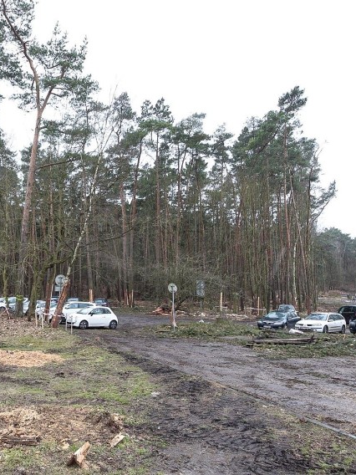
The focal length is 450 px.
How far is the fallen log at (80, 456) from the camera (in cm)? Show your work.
Edge pixels: (86, 441), (80, 467)
Physical span ≈ 28.3 cm
Span in the image = sqrt((86 - 80)^2 + (467 - 441)^2) = 27 px
Distance = focal length * physical span / span in the image = 450 * 28.3 / 27 = 471.7 cm
